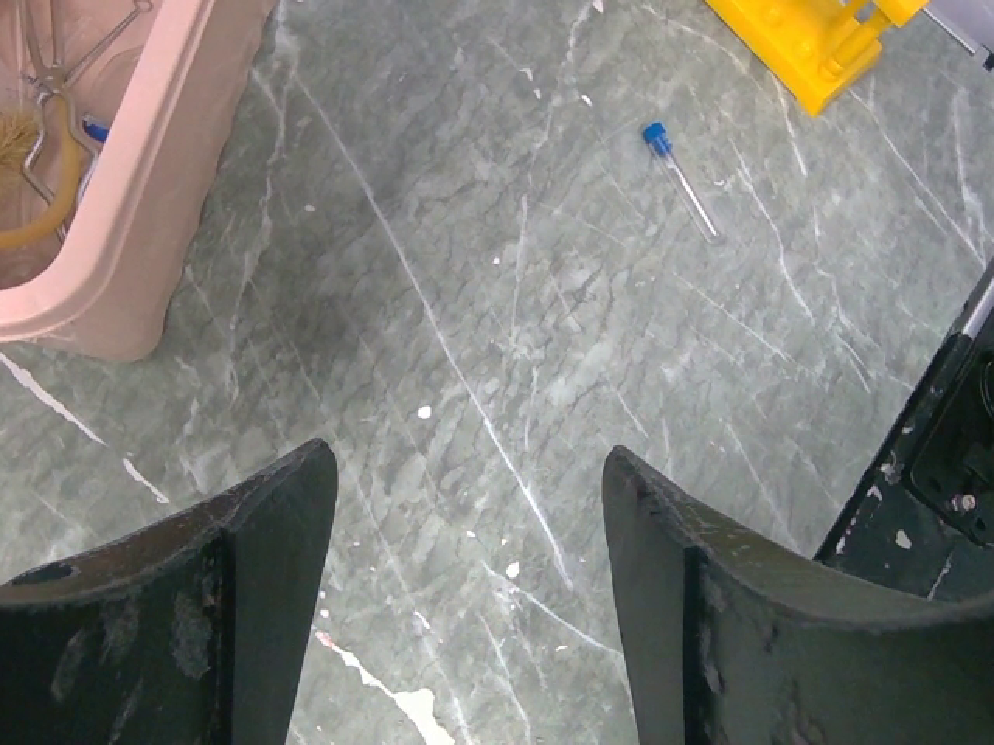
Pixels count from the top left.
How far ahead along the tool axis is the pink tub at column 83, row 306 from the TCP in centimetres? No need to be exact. 7 centimeters
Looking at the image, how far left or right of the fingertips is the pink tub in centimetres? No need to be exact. 12 centimeters left
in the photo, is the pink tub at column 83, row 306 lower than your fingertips no
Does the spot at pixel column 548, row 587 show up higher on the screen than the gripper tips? no
